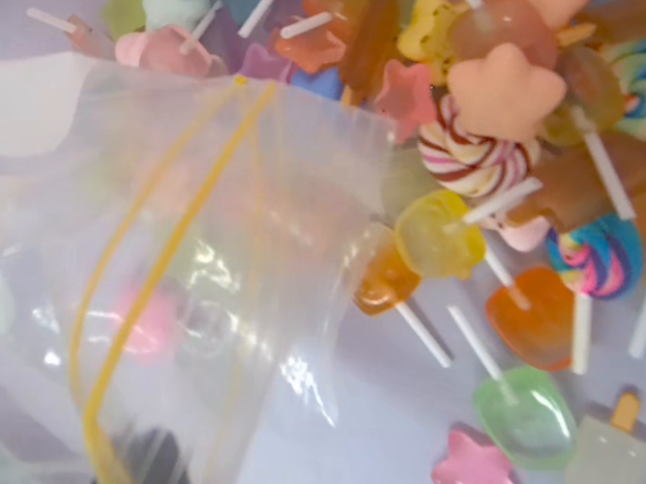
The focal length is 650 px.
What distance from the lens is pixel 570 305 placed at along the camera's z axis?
194mm

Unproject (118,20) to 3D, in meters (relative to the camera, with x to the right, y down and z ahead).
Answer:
(-0.070, -0.072, 0.214)

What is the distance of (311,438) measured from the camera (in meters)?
0.22

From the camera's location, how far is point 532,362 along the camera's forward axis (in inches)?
7.88

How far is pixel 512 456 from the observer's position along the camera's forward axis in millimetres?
207

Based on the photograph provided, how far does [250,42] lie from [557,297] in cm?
10.3

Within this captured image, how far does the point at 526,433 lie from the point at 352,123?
3.42 inches

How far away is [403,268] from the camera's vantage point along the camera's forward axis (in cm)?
20.4

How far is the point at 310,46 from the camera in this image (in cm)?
19.3

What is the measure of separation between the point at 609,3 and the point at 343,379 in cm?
11.9

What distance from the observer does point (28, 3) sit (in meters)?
0.23

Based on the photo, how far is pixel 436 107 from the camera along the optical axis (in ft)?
0.61

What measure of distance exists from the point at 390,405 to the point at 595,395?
5.0 centimetres

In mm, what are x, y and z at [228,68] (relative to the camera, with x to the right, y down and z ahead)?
(-29, -51, 204)

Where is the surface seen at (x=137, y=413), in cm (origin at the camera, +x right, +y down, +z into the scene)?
(-2.3, 2.0, 8.3)

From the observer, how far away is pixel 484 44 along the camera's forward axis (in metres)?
0.17
